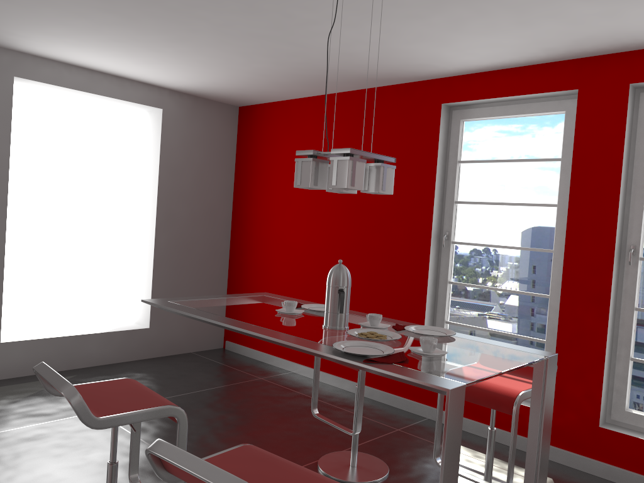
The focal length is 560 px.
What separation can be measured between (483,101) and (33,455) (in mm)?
3715

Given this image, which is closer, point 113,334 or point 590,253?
point 590,253

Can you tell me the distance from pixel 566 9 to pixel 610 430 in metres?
2.45

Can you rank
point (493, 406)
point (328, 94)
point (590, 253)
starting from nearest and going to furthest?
point (493, 406) < point (590, 253) < point (328, 94)

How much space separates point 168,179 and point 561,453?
159 inches

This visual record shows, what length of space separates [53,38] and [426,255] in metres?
3.14

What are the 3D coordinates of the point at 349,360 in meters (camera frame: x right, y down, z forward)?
(0.09, 0.38, 1.80)

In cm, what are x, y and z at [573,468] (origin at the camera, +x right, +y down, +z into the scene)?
(159, 143, 352)

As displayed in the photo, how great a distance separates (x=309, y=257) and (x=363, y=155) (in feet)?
9.92

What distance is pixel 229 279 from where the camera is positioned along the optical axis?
600 centimetres

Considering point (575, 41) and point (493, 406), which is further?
point (575, 41)

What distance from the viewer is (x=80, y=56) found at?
4.38 metres

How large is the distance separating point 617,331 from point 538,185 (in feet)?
3.53

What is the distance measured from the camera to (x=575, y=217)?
3565mm

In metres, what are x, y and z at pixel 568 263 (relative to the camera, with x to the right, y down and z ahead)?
(1.59, 0.14, 3.59)

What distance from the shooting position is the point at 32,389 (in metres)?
4.27

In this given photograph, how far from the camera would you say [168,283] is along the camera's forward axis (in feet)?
18.0

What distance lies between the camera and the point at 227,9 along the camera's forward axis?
10.4 ft

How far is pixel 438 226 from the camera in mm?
4346

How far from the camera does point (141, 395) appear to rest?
2090mm

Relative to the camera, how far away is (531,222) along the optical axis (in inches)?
153

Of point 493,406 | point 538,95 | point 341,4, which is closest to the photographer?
point 493,406

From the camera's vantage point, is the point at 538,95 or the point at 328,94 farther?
the point at 328,94
